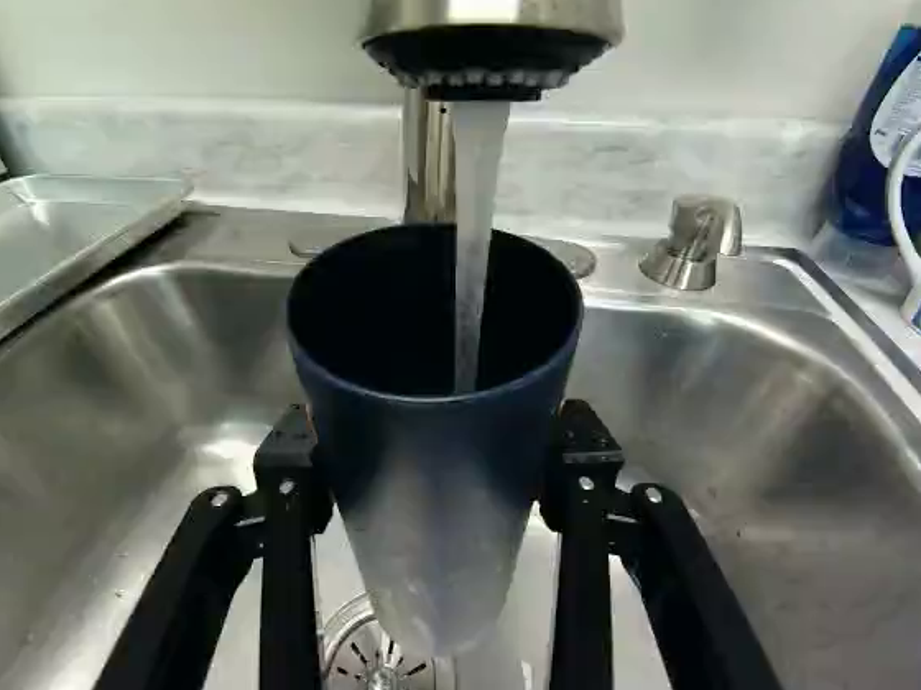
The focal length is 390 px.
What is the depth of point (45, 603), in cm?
28.0
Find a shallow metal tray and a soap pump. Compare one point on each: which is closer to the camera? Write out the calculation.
Shallow metal tray: at (48, 243), depth ≈ 37.5 cm
Soap pump: at (693, 243), depth ≈ 28.1 cm
Compare the depths: 28.1 < 37.5
Answer: soap pump
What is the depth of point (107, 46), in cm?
38.0
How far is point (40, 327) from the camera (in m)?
0.276
